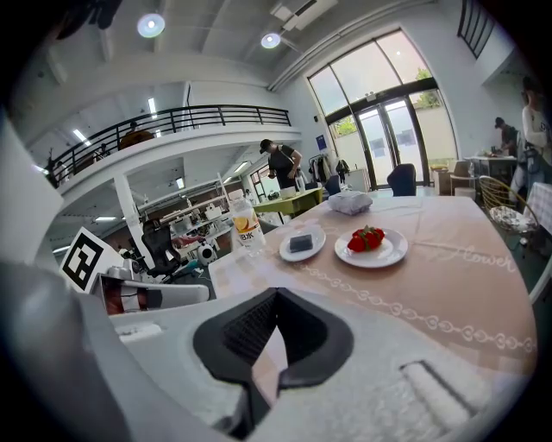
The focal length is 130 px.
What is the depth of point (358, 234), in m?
0.25
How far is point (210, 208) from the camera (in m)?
2.69
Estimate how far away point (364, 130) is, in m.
2.89
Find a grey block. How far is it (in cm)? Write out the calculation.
Pixel: (302, 243)
Opposite edges: (289, 245), (312, 241)
Apparent size = √((312 - 289)² + (245 - 241)²) = 23 px
True size ≈ 5.8 cm
Depth = focal length × true size / apparent size = 130 × 5.8 / 23 = 32.8 cm
